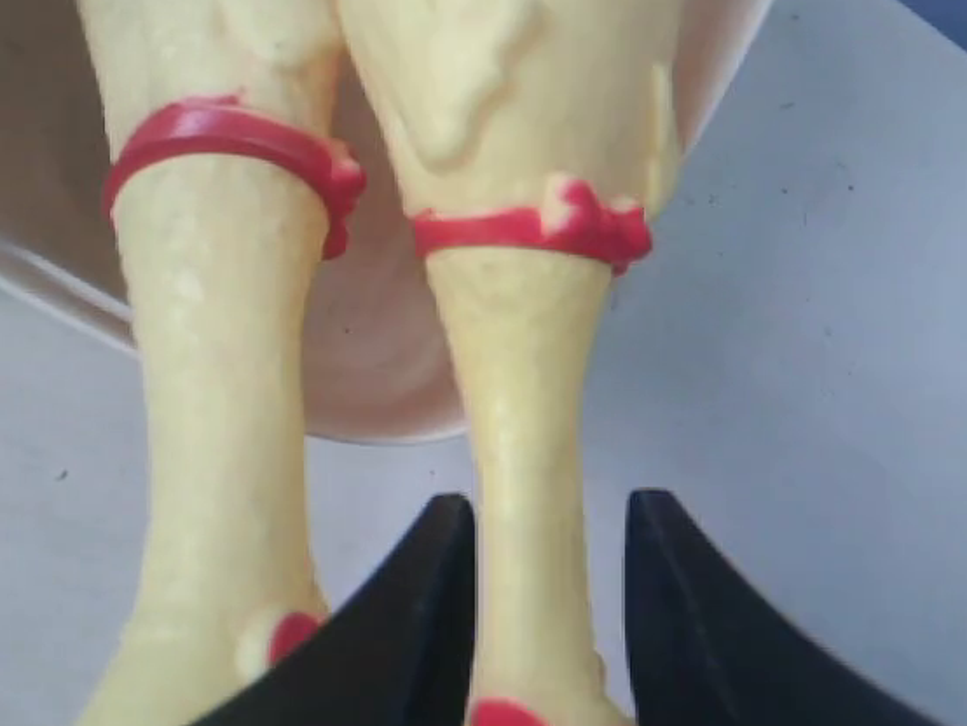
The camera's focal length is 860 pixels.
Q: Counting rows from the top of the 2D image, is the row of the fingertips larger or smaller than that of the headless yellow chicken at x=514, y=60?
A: Larger
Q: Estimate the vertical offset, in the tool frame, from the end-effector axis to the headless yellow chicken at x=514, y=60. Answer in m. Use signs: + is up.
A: 0.06
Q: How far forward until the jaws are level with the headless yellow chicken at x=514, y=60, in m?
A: 0.06
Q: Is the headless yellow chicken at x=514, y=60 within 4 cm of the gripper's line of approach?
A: No
